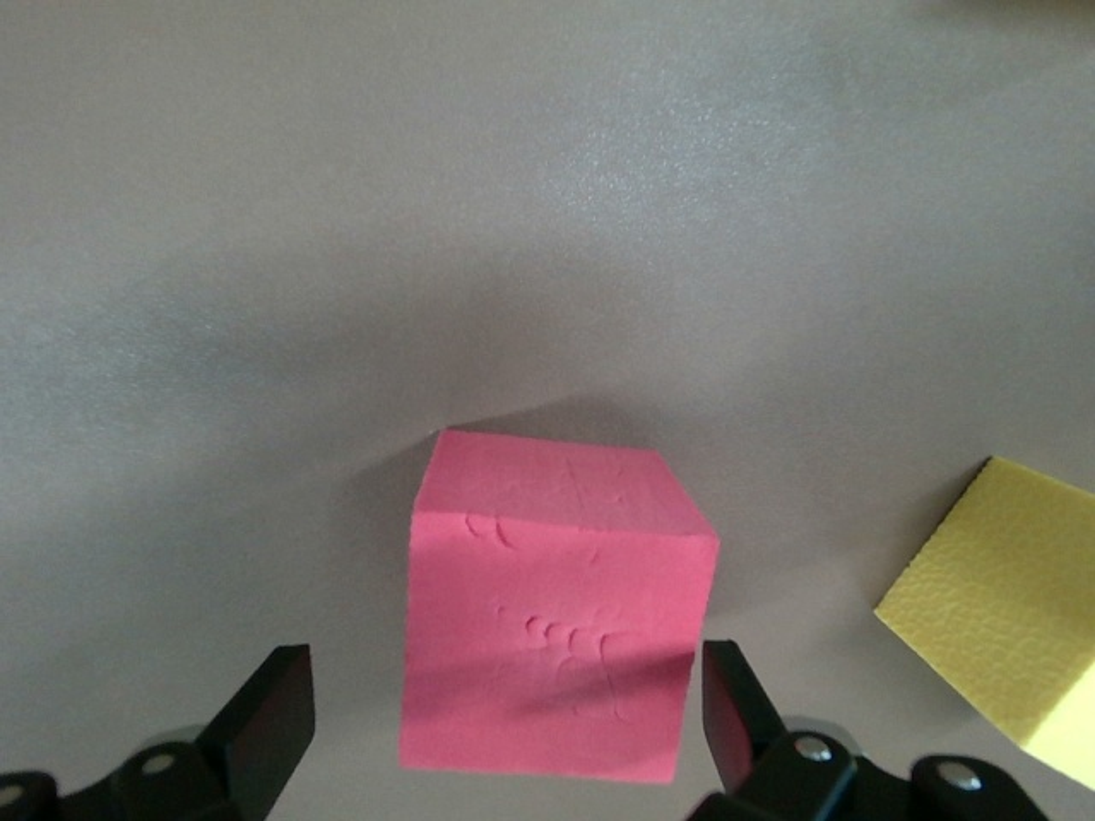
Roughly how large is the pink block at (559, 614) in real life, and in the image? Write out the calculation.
Actual size ≈ 8.0 cm
Endpoints: (549, 772), (570, 443)
Apparent size = √((570 − 549)² + (772 − 443)²) = 330 px
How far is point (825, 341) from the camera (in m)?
0.185
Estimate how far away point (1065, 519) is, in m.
0.169
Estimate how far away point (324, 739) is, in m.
0.207
